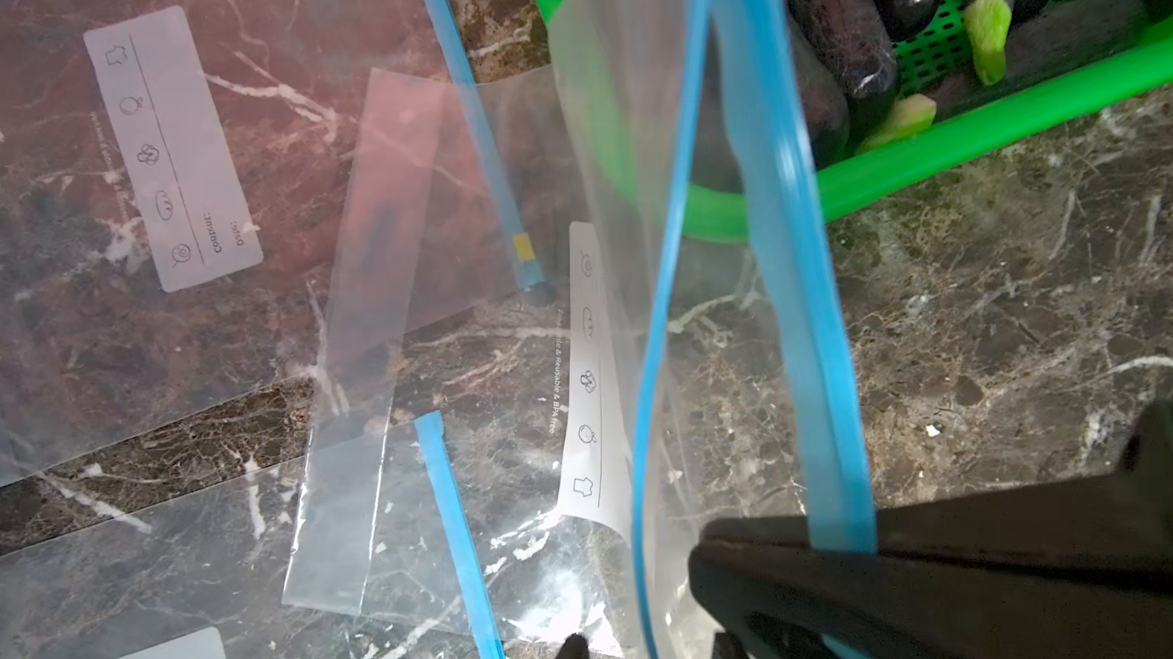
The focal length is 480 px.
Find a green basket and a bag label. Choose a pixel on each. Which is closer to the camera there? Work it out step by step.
Green basket: pixel (1169, 55), depth ≈ 18.7 cm
Bag label: pixel (149, 72), depth ≈ 25.8 cm
Depths: 18.7 < 25.8
Closer: green basket
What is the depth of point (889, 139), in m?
0.249
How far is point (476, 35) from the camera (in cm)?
26.9
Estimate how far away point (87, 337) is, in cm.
25.1
